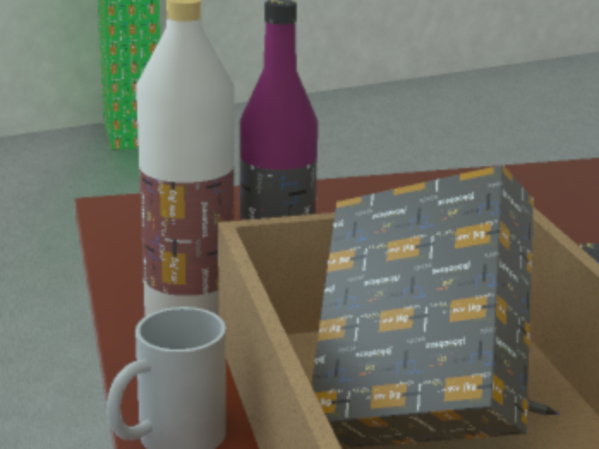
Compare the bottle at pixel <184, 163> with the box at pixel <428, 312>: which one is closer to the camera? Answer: The box.
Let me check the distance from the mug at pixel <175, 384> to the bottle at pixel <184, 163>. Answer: Approximately 22.1 cm.
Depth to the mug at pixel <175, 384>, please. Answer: Approximately 81.6 cm.
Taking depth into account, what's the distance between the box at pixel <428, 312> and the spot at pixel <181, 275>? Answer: Approximately 28.6 cm.
